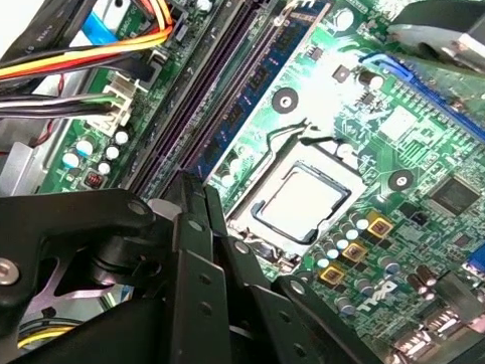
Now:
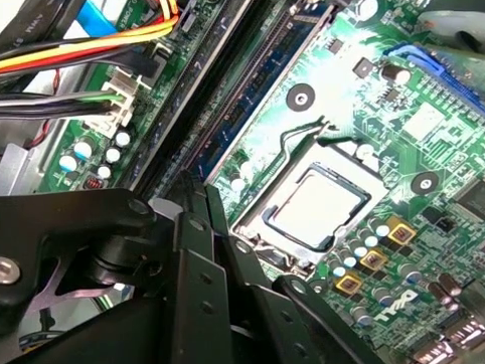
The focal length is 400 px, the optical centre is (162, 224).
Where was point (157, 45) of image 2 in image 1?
[153, 52]
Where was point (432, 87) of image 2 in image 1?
[404, 92]
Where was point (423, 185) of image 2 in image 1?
[399, 182]
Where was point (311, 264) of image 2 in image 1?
[297, 256]
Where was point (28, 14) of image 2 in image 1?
[40, 25]
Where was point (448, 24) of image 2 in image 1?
[411, 36]
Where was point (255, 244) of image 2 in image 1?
[244, 237]
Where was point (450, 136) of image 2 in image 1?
[422, 136]
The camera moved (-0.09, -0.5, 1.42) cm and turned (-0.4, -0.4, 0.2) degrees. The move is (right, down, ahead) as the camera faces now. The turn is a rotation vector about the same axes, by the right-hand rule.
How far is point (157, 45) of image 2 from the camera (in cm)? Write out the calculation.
Match in image 1: (153, 52)
Lens distortion: small
With the camera's turn undone = (153, 52) rotated by (0.4, 0.4, -0.2) degrees = (155, 49)
Parallax in y = 49 - 45 = 4 px, too small to triangulate
Depth by eye ≈ 14.3 cm
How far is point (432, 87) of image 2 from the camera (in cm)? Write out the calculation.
Match in image 1: (404, 92)
Lens distortion: small
With the camera's turn undone = (404, 92) rotated by (0.4, 0.4, -0.2) degrees = (408, 87)
Parallax in x = 408 - 432 = -24 px
Pixels from centre = 408 - 162 = 246 px
Depth = (focal length · move right - pixels from centre · move ahead) / parallax = (400 · (-0.09) - 246 · 1.42) / (-24) = (-36 - 349.32) / (-24) = -385.32 / (-24) = 16.1 cm
